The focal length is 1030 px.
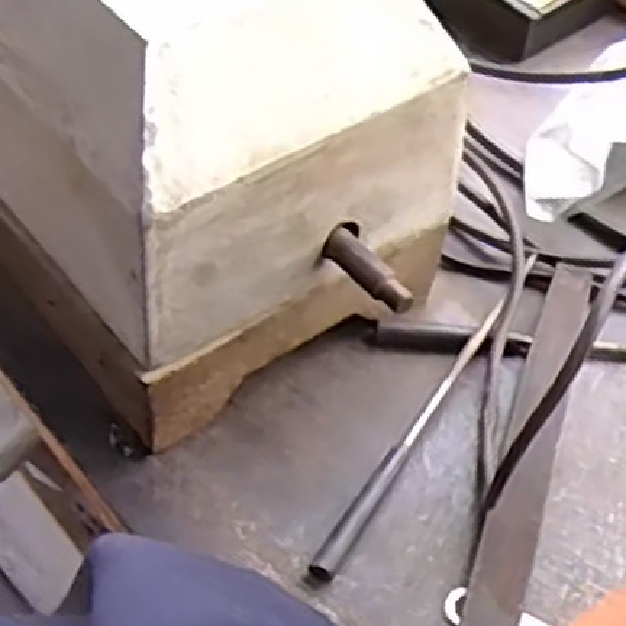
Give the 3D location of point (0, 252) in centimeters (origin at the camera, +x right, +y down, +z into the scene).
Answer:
(-12.8, -2.5, 41.7)

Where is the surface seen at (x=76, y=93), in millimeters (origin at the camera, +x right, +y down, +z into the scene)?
(-75, -70, 328)

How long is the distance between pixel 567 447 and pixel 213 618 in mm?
187

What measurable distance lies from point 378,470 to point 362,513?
19 millimetres

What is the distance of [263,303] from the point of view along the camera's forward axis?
1.236ft

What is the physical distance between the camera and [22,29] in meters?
0.35

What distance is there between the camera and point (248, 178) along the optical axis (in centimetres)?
33.2

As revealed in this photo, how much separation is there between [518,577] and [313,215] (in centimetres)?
14.4

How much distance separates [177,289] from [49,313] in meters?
0.09

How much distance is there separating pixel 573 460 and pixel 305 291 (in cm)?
12.1

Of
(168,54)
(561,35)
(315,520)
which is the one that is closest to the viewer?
(168,54)

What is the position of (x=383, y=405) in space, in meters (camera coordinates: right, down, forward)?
(0.027, 0.036, 0.409)

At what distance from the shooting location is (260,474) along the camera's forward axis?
1.275 feet

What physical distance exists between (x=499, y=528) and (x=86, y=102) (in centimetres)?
20.3

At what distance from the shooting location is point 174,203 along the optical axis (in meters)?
0.32

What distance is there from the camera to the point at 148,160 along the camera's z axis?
12.29 inches

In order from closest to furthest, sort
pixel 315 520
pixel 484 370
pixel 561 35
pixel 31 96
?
1. pixel 31 96
2. pixel 315 520
3. pixel 484 370
4. pixel 561 35

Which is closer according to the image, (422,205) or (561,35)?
(422,205)

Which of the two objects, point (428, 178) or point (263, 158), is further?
point (428, 178)

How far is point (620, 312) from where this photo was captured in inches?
18.12

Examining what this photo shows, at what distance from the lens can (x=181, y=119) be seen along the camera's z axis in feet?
1.03

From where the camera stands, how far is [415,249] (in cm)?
41.6
